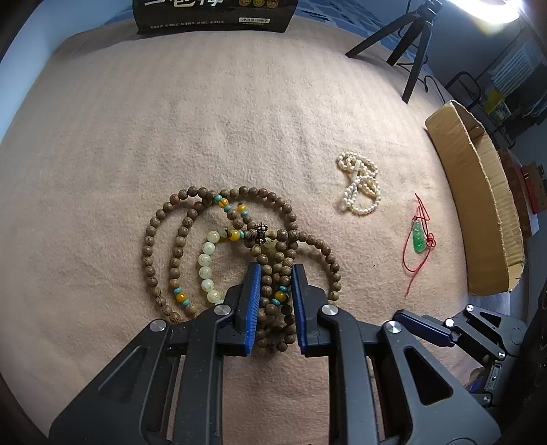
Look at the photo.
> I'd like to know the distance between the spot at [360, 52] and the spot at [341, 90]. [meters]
0.146 metres
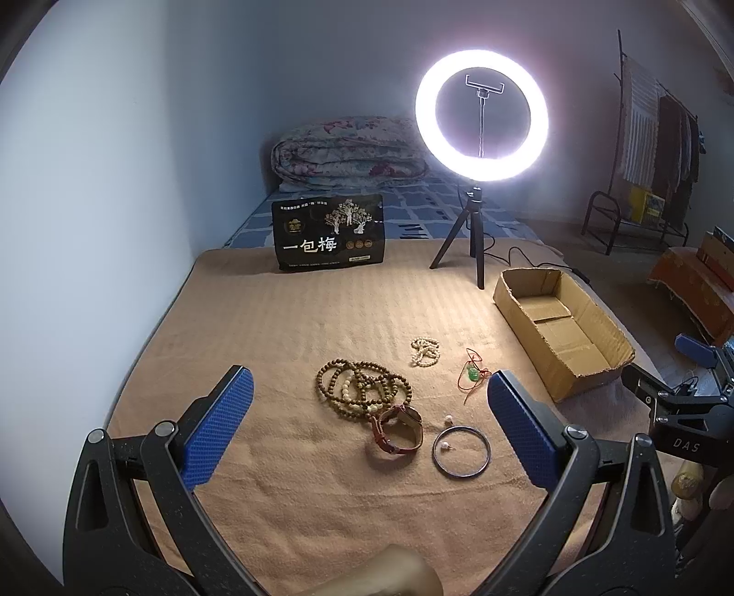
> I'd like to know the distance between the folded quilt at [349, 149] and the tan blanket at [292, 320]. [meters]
0.933 metres
